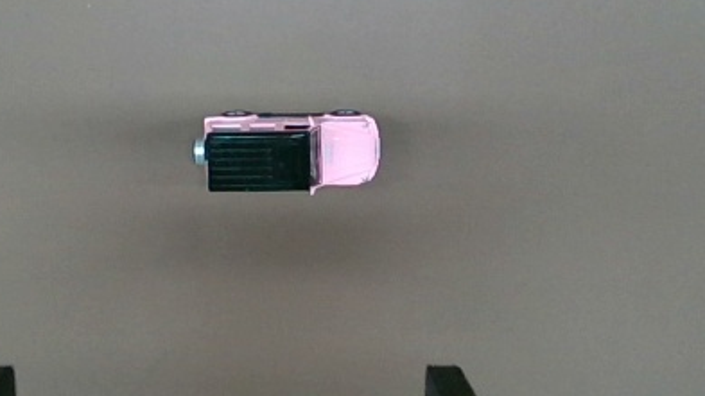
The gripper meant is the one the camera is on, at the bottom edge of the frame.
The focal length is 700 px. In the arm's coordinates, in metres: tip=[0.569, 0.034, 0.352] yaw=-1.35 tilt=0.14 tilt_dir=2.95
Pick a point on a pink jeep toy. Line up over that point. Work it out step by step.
Pink jeep toy: at (253, 153)
Where the gripper would land: (279, 97)
Offset right in the picture ≈ -0.016 m
Offset up in the picture ≈ -0.028 m
Picture right, in the arm's axes = (cos(yaw), sin(yaw)) = (cos(-1.35), sin(-1.35)) = (0.219, -0.976)
Picture up, in the arm's axes = (-sin(yaw), cos(yaw)) = (0.976, 0.219)
Move = offset right × picture right + offset up × picture up = -0.016 × (0.219, -0.976) + (-0.028) × (0.976, 0.219) = (-0.031, 0.009) m
New position = tip + move = (0.569, 0.034) + (-0.031, 0.009) = (0.538, 0.043) m
Distance to move = √((-0.031)² + 0.009²) = 0.032 m
Already lined up (within 0.02 m)? 0.032 ≥ 0.02, so no
